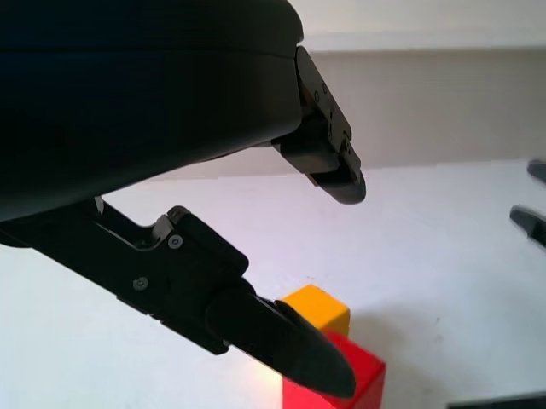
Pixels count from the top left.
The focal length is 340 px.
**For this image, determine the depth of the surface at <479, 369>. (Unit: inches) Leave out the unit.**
9.8

